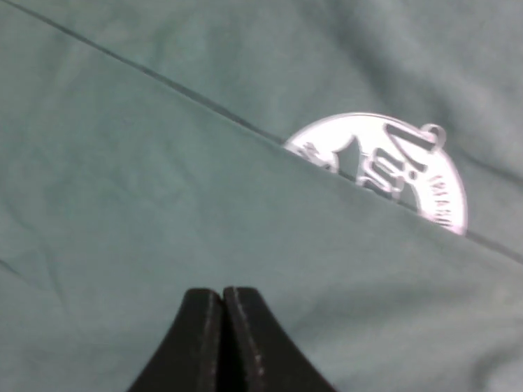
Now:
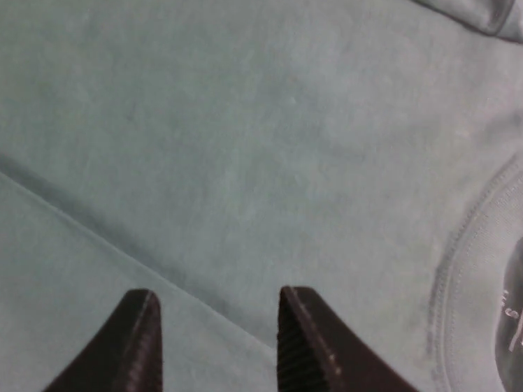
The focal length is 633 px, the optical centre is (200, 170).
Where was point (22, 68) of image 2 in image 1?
out of view
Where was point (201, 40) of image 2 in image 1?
out of view
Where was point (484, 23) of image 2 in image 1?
out of view
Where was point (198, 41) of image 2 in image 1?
out of view
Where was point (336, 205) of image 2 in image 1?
out of view
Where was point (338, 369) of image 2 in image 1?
on the gripper
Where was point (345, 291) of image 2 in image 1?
out of view
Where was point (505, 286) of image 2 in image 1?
out of view
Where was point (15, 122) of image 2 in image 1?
out of view
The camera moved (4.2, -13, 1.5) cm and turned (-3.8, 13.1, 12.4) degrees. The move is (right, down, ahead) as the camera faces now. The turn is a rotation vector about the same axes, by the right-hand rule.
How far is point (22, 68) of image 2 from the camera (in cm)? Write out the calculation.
Same point in image 1: out of view, so can't triangulate
Depth by eye ≈ 24.6 cm
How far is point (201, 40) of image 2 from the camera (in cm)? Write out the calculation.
Same point in image 1: out of view, so can't triangulate
Depth by eye ≈ 25.6 cm
